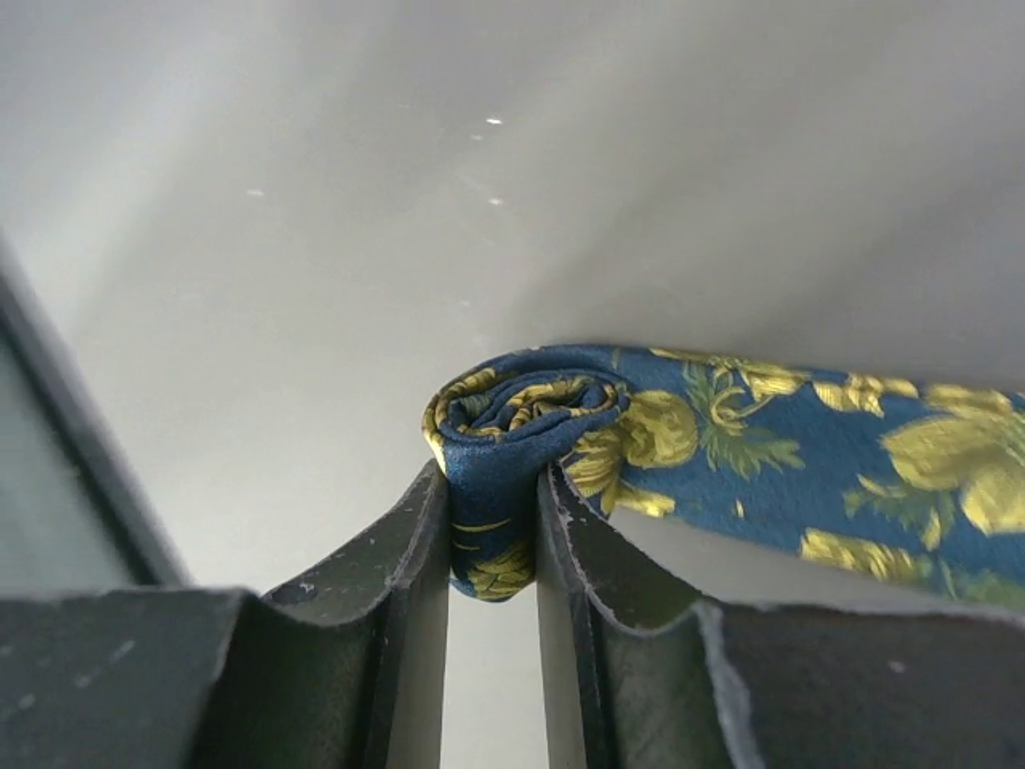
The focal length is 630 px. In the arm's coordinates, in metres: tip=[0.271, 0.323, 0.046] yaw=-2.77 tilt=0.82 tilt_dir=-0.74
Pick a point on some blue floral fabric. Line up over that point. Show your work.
Blue floral fabric: at (888, 479)
Going straight down, the gripper lands at: (546, 445)
Error right in the image ~ 0.083 m
Error up in the image ~ 0.004 m
Image right, in the arm's axes = (cos(yaw), sin(yaw)) = (cos(-2.77), sin(-2.77)) = (-0.932, -0.363)
Image up, in the arm's axes = (-sin(yaw), cos(yaw)) = (0.363, -0.932)
Move = error right * image right + error up * image up = 0.083 * (-0.932, -0.363) + 0.004 * (0.363, -0.932) = (-0.076, -0.034) m
Goal = tip + move = (0.271, 0.323) + (-0.076, -0.034) = (0.195, 0.289) m
Length of the move = sqrt((-0.076)**2 + (-0.034)**2) = 0.083 m
Lined up to begin with (within 0.02 m)? 0.083 >= 0.02, so no
